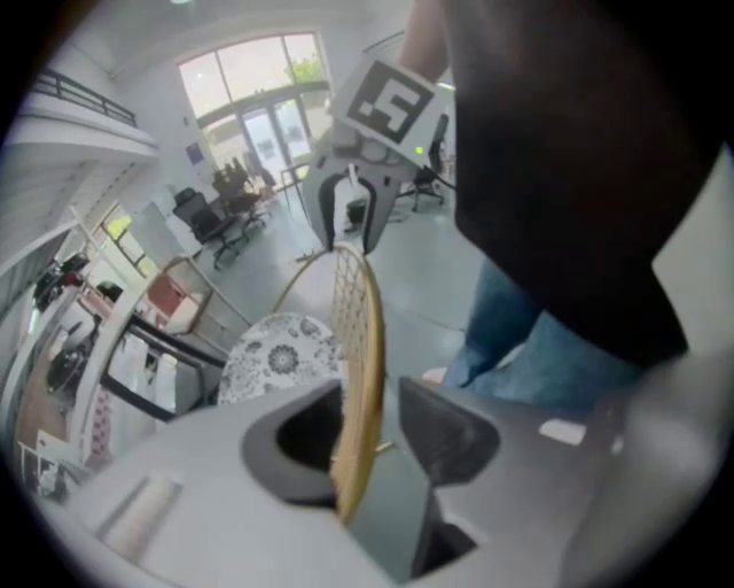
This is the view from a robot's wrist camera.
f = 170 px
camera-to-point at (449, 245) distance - 1415 millimetres
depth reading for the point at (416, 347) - 1011 millimetres
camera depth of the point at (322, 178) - 172 millimetres
